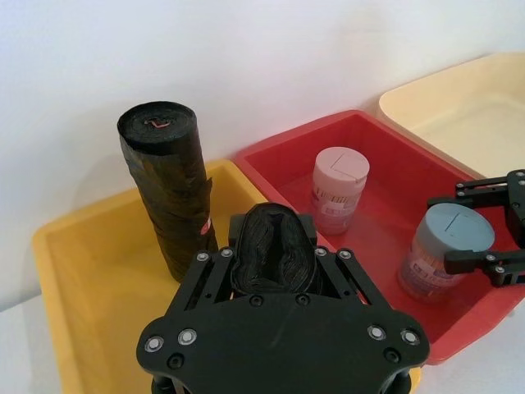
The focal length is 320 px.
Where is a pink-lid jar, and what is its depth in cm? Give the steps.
Position in the image: (341, 168)
Edges: (313, 184), (359, 197)
Span in the image = √((359 - 313)² + (197 - 184)²) = 48 px
Real span ≈ 4.6 cm
Depth = focal length · real span / span in the image = 320 · 4.6 / 48 = 30.7 cm
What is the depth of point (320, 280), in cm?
14.5
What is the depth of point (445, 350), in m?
0.198
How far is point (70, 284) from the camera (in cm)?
26.1
